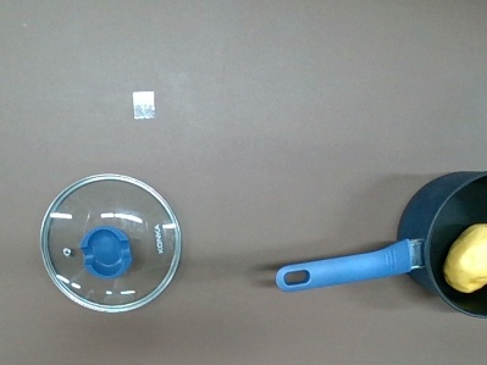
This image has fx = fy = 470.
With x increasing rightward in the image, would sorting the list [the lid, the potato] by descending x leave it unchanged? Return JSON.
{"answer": "no"}
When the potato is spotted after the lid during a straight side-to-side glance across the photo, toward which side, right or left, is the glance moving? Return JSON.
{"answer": "right"}
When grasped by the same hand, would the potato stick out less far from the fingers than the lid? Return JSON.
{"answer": "yes"}
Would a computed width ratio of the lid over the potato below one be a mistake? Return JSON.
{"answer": "yes"}
